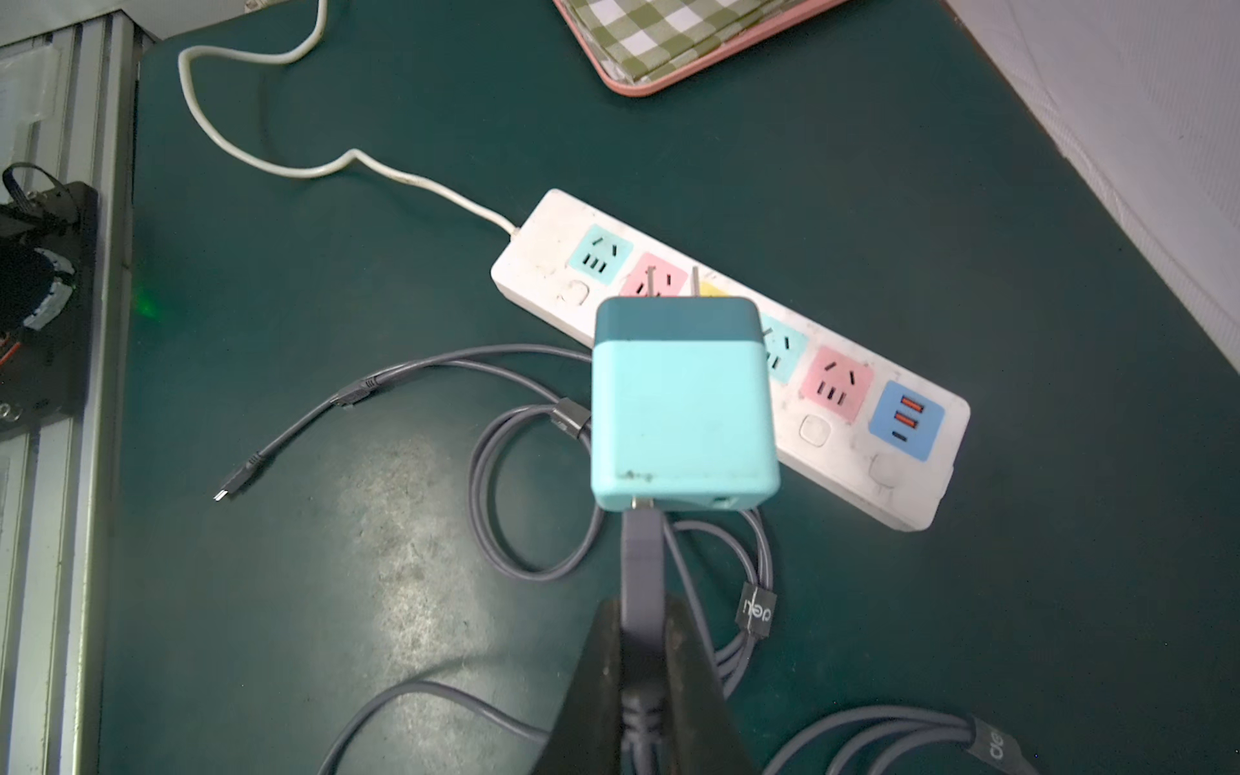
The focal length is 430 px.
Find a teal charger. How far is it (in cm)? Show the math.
Pixel: (682, 423)
Edges: (592, 404), (770, 403)
Size in the image = √((770 - 592)² + (404 - 403)²) = 178 px
True size ≈ 3.9 cm
Depth = focal length × true size / size in the image = 430 × 3.9 / 178 = 9.4 cm
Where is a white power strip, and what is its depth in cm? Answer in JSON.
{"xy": [867, 423], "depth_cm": 25.8}
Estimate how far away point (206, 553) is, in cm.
27.7
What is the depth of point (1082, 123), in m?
0.355
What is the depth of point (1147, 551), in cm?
25.6
